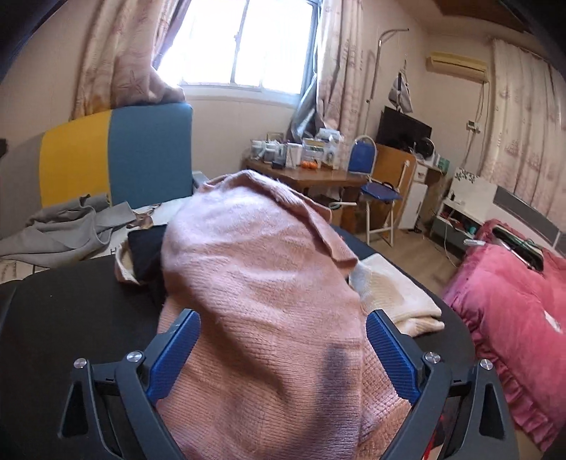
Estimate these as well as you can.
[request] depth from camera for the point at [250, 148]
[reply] 1.213m
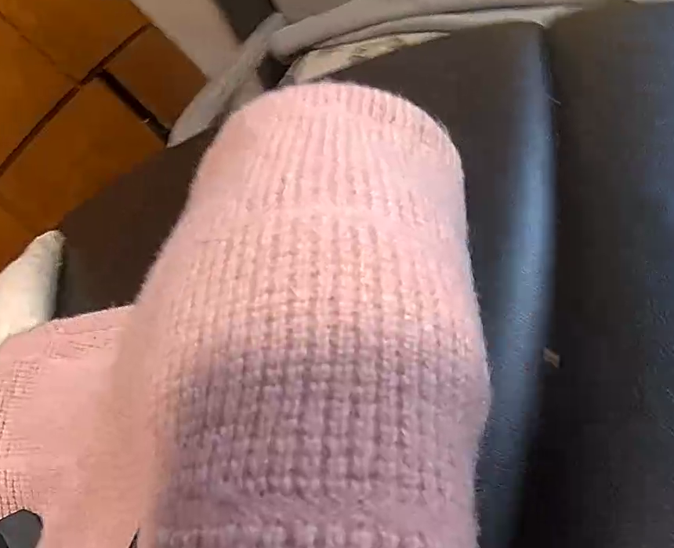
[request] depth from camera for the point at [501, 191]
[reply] 0.250m
